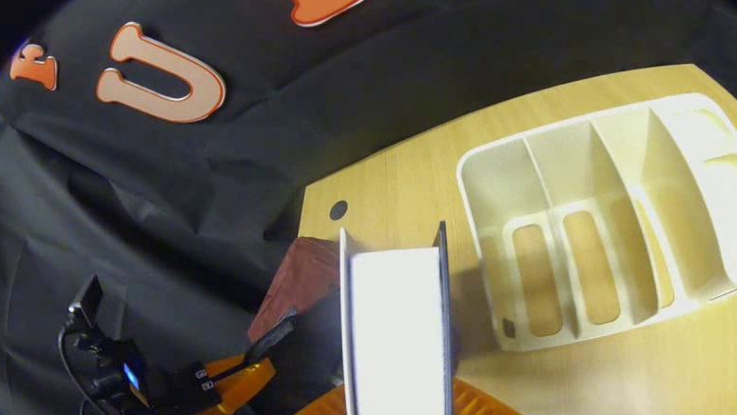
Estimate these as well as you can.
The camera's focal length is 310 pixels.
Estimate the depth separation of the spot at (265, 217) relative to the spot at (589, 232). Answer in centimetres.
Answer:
33.3 centimetres
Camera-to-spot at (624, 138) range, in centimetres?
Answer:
26.7 centimetres
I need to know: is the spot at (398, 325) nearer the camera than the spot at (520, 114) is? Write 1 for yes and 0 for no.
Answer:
1
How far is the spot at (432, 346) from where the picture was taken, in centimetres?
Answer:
10.1 centimetres
